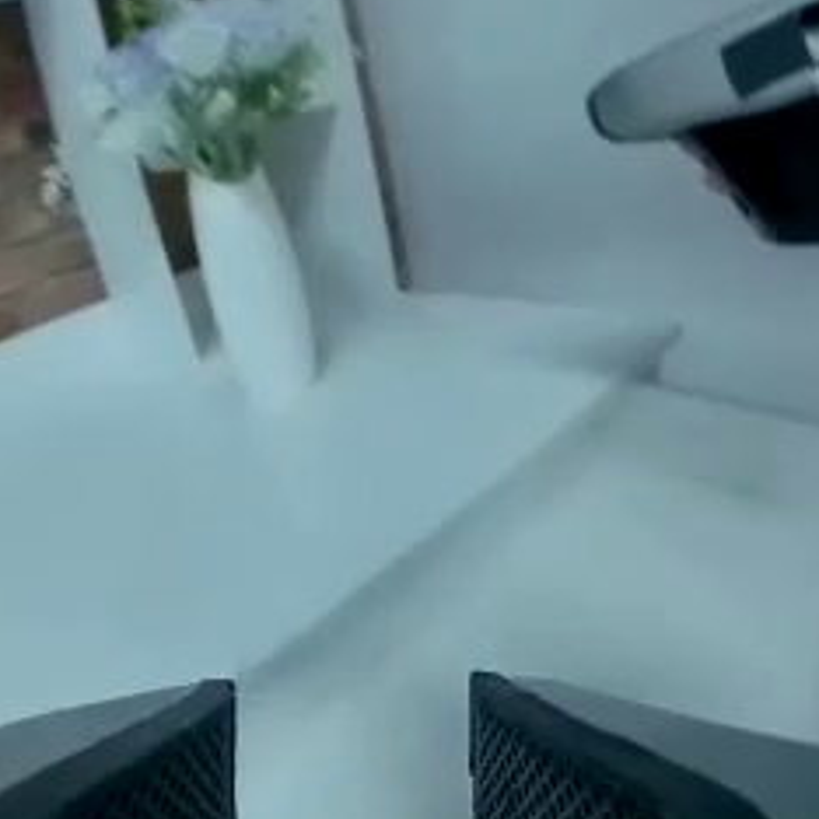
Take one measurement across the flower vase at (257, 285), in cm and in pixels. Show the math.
Actual size ≈ 6.9 cm
Edges: (211, 297), (299, 275)
Apparent size = √((299 - 211)² + (297 - 275)²) = 91 px
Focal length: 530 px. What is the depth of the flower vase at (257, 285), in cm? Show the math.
Depth = focal length · actual size / apparent size = 530 · 6.9 / 91 = 40.2 cm
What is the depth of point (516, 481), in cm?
30.6
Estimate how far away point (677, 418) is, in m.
0.391
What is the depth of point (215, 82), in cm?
27.4
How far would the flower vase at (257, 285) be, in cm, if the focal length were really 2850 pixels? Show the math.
Depth = focal length · actual size / apparent size = 2850 · 6.9 / 91 = 216.1 cm
